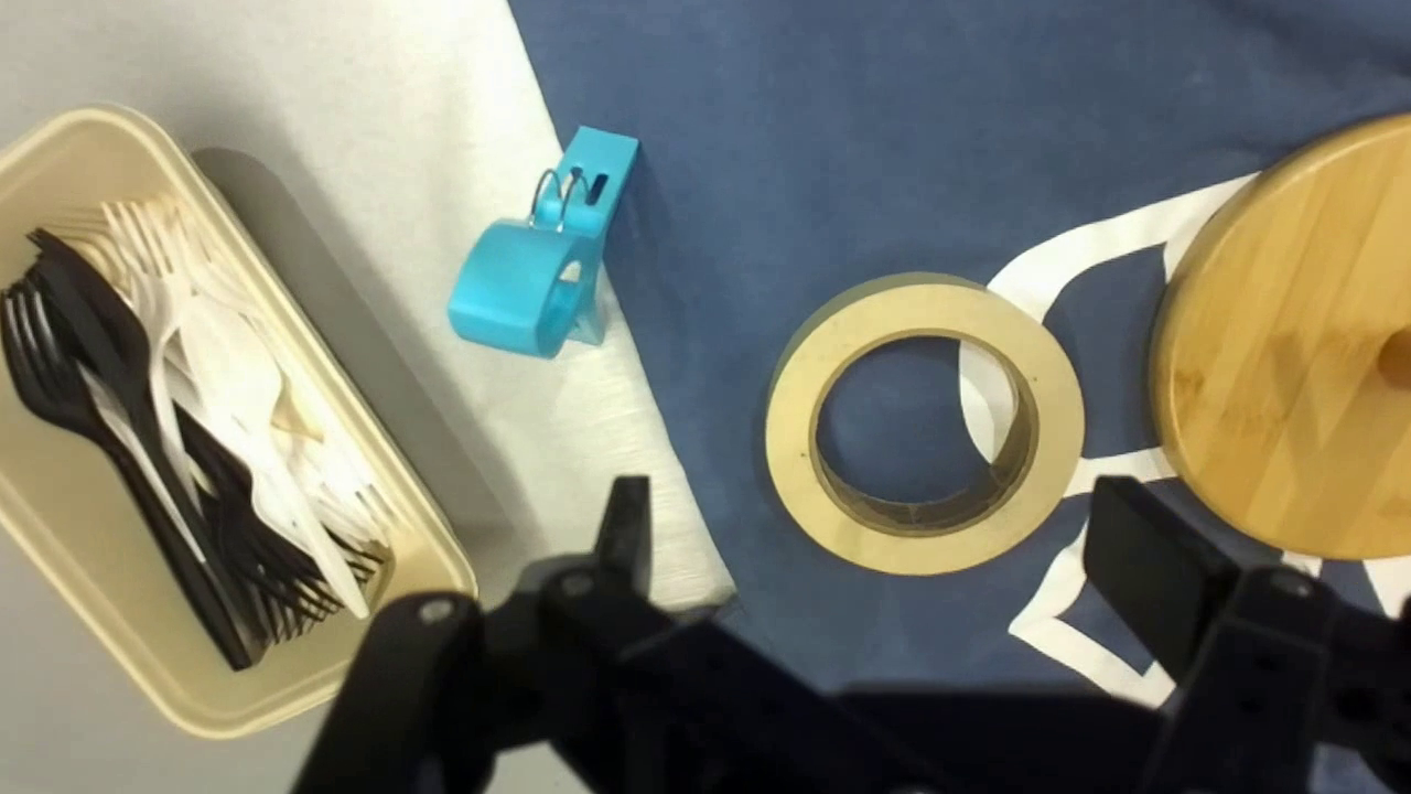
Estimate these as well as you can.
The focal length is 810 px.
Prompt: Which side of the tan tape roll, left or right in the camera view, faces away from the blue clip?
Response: right

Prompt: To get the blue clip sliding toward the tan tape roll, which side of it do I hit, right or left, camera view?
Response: left

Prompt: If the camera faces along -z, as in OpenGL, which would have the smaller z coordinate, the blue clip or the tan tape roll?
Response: the tan tape roll

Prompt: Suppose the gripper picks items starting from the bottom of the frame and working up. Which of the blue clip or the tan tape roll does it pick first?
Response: the tan tape roll

